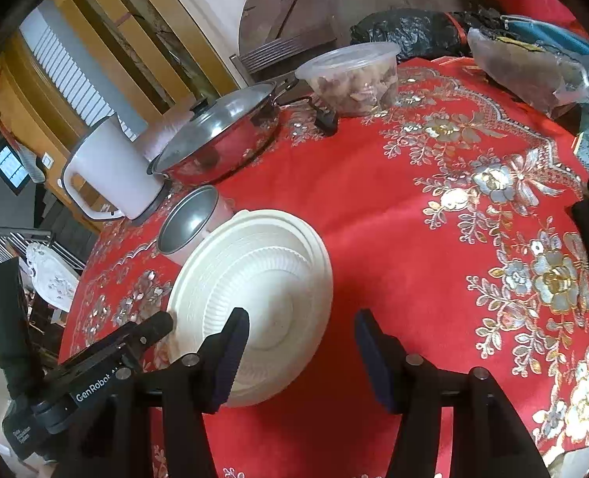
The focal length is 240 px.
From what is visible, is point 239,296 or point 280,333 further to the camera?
point 239,296

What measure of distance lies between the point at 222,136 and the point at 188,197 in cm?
9.4

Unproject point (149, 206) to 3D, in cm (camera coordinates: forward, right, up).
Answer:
(46.0, -31.9, 7.5)

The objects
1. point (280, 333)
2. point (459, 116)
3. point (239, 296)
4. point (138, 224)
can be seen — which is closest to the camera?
point (280, 333)

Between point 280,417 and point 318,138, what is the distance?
33.2cm

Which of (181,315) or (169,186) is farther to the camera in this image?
(169,186)

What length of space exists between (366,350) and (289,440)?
0.104 metres

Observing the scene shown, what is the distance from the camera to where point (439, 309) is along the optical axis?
0.135 meters

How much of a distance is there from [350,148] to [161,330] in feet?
0.914

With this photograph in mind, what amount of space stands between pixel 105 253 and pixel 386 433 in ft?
2.392

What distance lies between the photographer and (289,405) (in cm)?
14.0

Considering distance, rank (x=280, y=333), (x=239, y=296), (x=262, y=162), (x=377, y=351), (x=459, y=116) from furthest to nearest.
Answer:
(x=262, y=162) > (x=459, y=116) > (x=239, y=296) > (x=280, y=333) > (x=377, y=351)

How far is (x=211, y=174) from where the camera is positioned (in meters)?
0.353

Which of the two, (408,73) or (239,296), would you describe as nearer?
(239,296)

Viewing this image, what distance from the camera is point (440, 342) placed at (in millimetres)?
122

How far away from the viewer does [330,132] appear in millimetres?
310

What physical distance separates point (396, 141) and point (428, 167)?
0.207ft

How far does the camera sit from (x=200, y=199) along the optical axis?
0.971 ft

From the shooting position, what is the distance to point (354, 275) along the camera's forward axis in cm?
17.9

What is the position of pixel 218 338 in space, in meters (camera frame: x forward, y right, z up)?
(0.086, -0.030, -0.039)

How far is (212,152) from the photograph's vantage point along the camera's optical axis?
31.3 centimetres

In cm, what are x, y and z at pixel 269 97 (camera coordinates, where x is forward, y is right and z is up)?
(31.3, -3.9, 21.0)

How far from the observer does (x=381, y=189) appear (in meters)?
0.217
